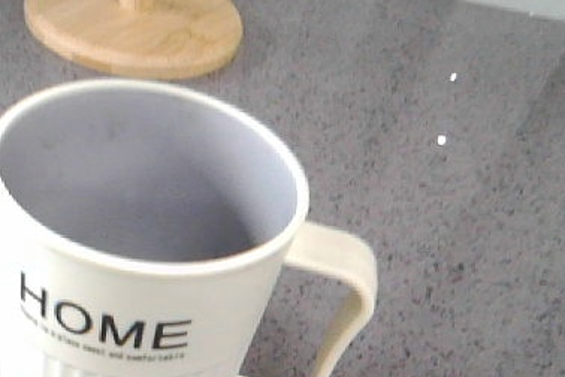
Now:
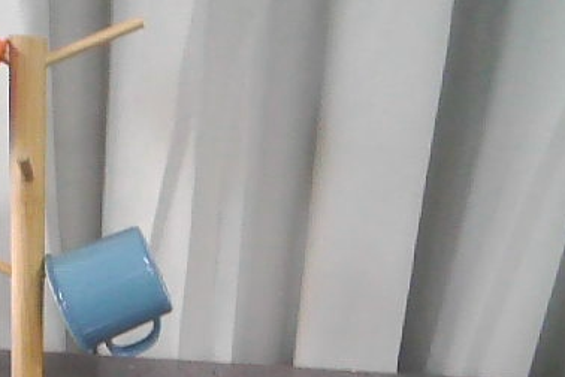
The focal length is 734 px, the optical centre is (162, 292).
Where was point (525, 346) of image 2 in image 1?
out of view
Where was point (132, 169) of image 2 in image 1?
out of view
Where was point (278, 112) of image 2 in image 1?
out of view
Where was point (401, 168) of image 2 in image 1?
out of view
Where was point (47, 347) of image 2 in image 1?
out of view
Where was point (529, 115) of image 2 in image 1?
out of view
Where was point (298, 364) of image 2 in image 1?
out of view
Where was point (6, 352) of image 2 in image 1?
out of view
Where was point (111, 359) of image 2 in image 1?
out of view
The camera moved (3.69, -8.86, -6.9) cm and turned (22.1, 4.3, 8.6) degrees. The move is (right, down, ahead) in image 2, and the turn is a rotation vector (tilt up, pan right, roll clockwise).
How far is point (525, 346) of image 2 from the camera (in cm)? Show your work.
In image 1: out of view, so can't triangulate
Depth: about 68.2 cm
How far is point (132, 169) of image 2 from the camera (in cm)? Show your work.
In image 1: out of view, so can't triangulate
Depth: about 61.1 cm
